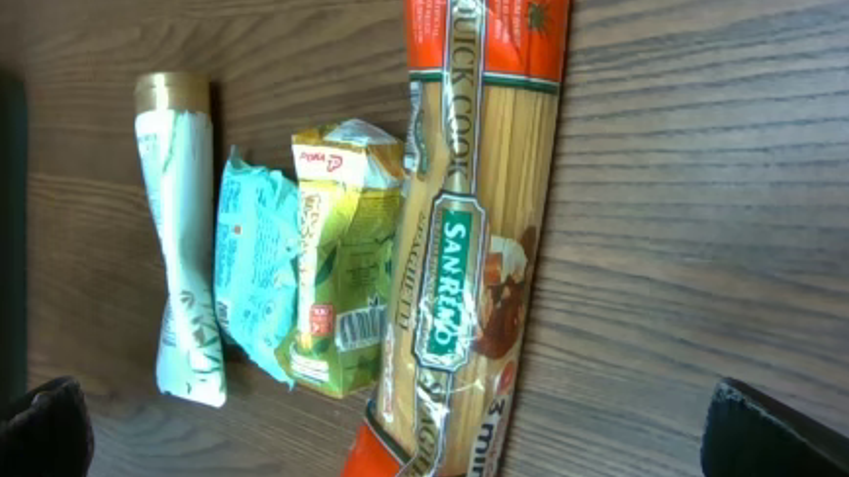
What vertical direction in the picture is the barcode label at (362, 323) from the white tube, up or down?
A: up
B: down
B
Where is the barcode label relative to the white tube in the image, left or right?
A: right
B: left
A
Would the fingertips overshoot the white tube if the gripper advanced 20 cm?
A: Yes
B: No
B
